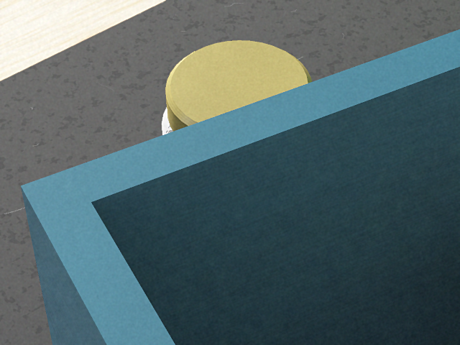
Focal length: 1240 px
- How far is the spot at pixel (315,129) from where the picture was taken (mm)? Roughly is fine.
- About 330 millimetres.
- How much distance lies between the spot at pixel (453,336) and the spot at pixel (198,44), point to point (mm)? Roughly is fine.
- About 302 millimetres.
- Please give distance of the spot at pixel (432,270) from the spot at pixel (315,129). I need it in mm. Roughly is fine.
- About 96 millimetres.
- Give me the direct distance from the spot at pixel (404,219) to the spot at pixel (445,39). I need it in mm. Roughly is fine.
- About 59 millimetres.
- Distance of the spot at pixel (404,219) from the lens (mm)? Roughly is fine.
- About 377 millimetres.
